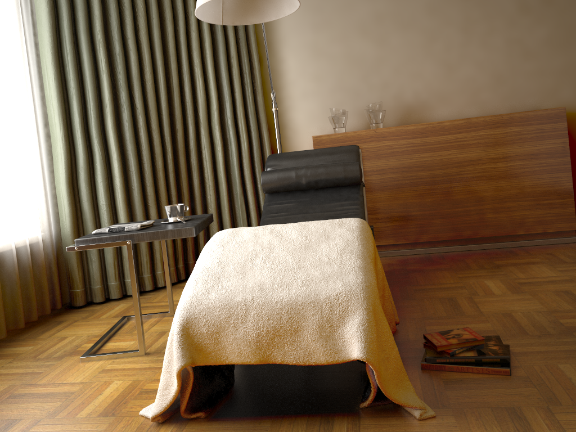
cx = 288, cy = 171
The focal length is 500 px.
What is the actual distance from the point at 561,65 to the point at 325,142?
1.83 metres

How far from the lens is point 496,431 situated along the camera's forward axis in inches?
50.8

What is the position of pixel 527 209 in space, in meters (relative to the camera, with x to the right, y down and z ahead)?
(1.60, 0.25, 3.31)

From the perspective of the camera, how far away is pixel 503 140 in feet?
10.9

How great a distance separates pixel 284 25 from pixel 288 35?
87 millimetres

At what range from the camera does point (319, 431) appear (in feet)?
4.53

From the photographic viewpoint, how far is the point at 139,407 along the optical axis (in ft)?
5.38

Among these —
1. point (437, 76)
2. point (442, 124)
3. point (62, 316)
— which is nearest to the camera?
point (62, 316)

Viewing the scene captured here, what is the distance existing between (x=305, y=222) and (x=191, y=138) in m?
1.80

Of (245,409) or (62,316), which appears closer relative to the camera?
(245,409)

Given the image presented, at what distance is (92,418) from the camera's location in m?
1.60

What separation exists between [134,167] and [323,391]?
2026 millimetres

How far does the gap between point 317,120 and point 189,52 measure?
1.11 meters

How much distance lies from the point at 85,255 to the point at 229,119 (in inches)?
52.4

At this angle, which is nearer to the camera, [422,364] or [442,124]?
[422,364]

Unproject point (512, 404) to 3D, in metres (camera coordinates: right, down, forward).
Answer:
(0.64, 0.66, 1.41)

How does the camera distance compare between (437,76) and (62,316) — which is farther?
(437,76)

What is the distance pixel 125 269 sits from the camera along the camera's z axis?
10.2ft

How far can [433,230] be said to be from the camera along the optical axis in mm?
3408

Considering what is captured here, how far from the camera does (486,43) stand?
3.72 m

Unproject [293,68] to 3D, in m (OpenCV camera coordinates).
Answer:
(0.05, -0.81, 3.95)

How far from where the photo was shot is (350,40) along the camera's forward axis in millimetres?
3873

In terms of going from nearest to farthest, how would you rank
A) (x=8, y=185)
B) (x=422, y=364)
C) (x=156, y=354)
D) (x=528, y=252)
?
(x=422, y=364) < (x=156, y=354) < (x=8, y=185) < (x=528, y=252)
